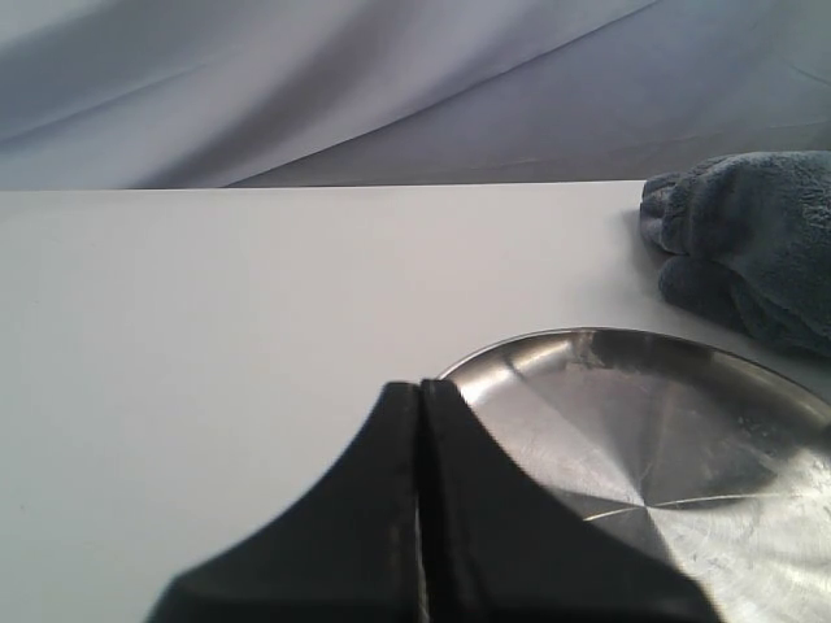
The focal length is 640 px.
The off-center distance of the towel near 743,221 from the gripper centerline is two hundred six millimetres to the right.
Compared with the jaws, the plate near 679,447 is off to the right.
Moving straight along its axis, the tool tip reaches the level of the towel near 743,221 after two hundred ninety-three millimetres.
Moving straight along its axis, the tool tip reaches the level of the plate near 679,447 after one hundred eighty-six millimetres.
